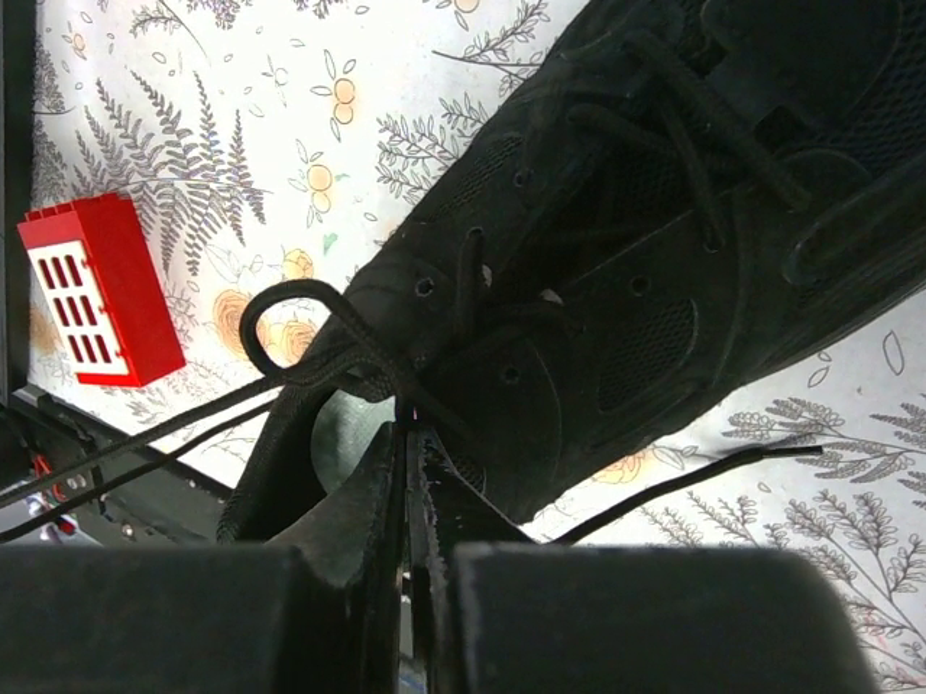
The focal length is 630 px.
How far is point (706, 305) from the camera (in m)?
0.13
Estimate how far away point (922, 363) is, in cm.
17.1
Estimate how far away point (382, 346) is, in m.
0.13
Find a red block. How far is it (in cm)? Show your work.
Position in the image: (83, 239)
Edge pixels: (71, 201), (133, 385)
Size in the image = √((133 - 71)² + (385 - 201)²) = 194 px
Actual size ≈ 9.8 cm
Depth = focal length · actual size / size in the image = 630 · 9.8 / 194 = 31.8 cm
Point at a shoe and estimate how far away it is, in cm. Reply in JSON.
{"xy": [740, 169], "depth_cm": 12.2}
